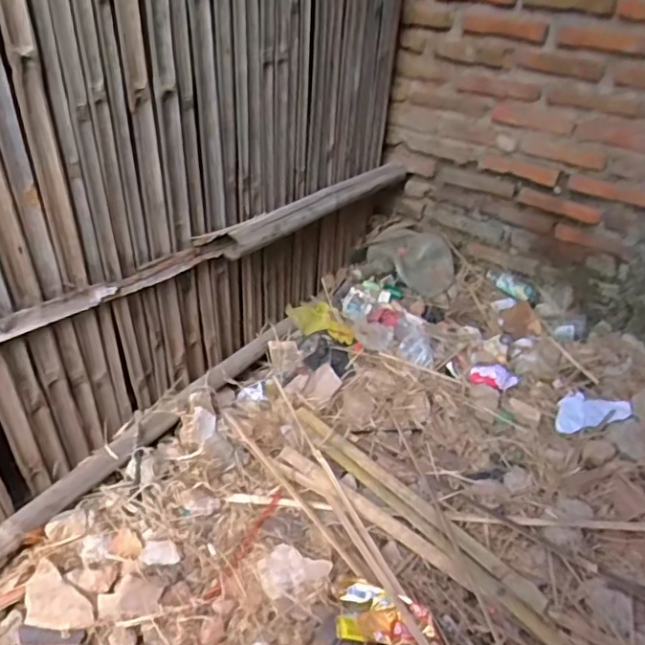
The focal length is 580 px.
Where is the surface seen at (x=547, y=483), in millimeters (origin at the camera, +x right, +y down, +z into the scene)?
(423, 303, 1090)

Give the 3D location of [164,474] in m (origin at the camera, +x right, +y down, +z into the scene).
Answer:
(-0.282, 0.270, 1.032)

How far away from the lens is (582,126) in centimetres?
150.8

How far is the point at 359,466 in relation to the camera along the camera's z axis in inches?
42.67

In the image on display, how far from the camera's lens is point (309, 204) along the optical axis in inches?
52.27

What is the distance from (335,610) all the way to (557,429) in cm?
62.8

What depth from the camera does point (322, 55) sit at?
4.223 ft

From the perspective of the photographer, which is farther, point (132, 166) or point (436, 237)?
point (436, 237)

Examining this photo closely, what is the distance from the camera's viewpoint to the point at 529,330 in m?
1.521

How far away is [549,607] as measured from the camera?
2.889 ft

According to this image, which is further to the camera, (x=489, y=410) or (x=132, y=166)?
(x=489, y=410)

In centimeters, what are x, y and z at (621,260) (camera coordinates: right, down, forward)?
(78.4, -16.2, 152.3)

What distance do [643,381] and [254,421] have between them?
3.041 ft

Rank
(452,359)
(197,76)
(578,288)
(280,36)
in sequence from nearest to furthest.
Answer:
(197,76)
(280,36)
(452,359)
(578,288)

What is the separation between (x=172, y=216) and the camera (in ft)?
3.442

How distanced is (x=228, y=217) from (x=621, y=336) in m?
1.066

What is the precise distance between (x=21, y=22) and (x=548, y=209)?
1.328 m

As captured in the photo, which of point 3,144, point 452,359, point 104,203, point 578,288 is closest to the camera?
point 3,144

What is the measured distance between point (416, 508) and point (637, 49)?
1185 mm

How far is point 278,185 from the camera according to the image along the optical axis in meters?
1.296

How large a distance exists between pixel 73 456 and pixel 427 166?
4.178 ft

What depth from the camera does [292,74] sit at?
3.995ft
